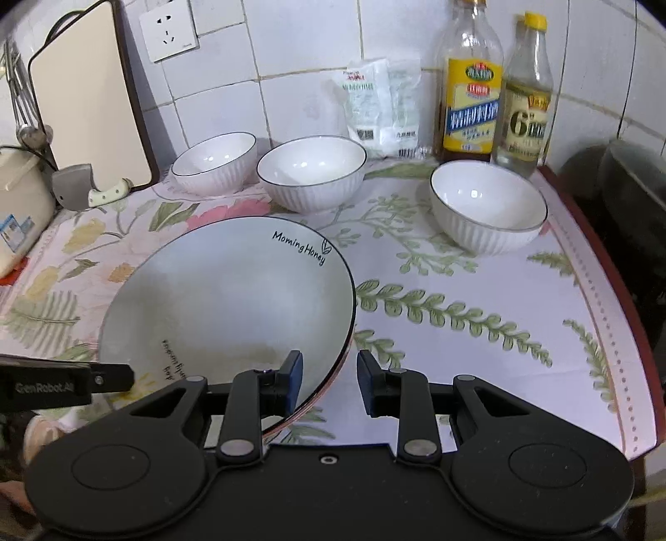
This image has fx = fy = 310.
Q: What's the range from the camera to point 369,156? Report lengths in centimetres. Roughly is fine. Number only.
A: 40
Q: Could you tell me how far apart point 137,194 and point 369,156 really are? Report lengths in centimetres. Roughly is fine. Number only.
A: 39
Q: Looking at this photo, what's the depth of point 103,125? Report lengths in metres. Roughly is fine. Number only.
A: 0.37
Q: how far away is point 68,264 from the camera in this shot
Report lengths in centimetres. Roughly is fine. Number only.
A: 36
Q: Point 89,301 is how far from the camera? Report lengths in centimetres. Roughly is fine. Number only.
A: 30
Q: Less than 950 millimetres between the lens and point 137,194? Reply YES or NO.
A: YES
